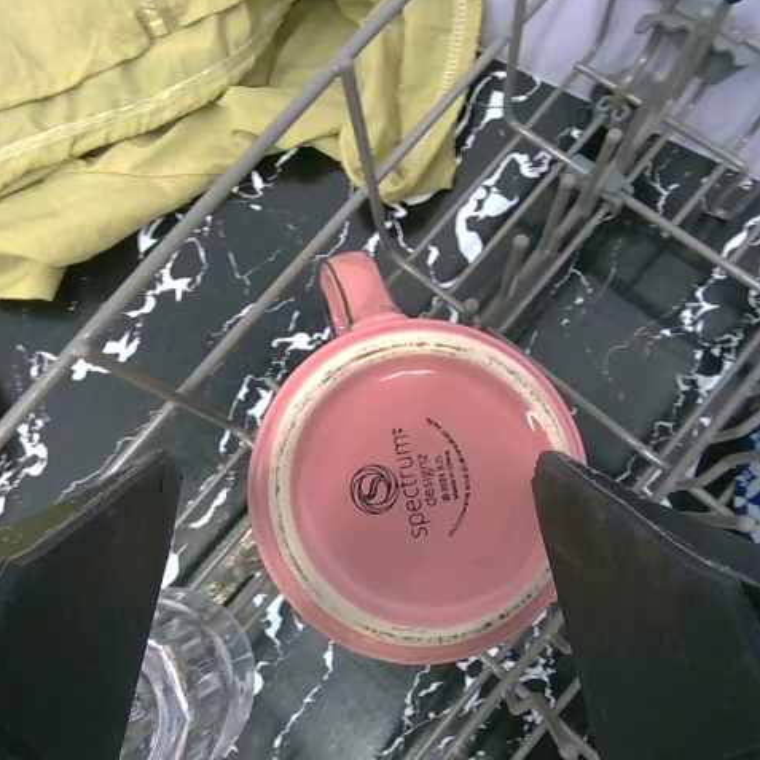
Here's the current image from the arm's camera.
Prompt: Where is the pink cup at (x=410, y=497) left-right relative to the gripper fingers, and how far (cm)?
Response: 1.4 centimetres right

